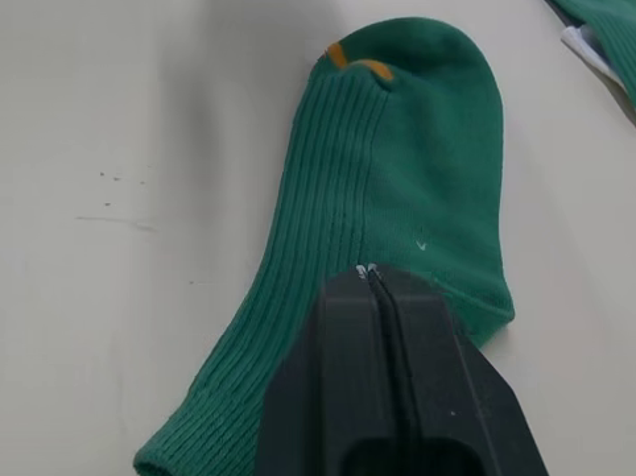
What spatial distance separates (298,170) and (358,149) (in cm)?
2.3

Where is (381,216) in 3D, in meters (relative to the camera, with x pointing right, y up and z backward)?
(0.019, 0.006, -0.153)

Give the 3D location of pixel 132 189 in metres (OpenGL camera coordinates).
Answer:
(-0.056, 0.015, -0.155)

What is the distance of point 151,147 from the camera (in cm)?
16.7

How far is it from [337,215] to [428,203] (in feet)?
0.102

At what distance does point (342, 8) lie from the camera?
246 mm

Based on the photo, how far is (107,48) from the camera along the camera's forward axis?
0.619 ft

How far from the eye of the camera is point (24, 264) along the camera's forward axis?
0.134 metres

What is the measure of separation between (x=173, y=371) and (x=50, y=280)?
4.1 cm

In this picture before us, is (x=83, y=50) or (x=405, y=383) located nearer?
(x=405, y=383)

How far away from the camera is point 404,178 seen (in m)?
0.166

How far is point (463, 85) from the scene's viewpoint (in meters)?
0.201

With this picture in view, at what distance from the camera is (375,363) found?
0.064 metres

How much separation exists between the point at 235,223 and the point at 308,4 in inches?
5.34

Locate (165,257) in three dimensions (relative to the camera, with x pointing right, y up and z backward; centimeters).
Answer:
(-4.3, -0.6, -14.5)

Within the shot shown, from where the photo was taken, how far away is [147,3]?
0.210 m

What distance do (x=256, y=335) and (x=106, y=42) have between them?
0.427ft

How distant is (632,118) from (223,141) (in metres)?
0.213

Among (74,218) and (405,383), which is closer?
(405,383)

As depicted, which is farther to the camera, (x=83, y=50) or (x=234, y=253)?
(x=83, y=50)

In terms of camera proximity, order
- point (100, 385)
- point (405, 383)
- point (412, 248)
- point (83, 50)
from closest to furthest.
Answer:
1. point (405, 383)
2. point (100, 385)
3. point (412, 248)
4. point (83, 50)

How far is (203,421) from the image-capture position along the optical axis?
4.38 inches

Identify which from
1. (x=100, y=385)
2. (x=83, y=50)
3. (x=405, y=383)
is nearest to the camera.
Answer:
(x=405, y=383)
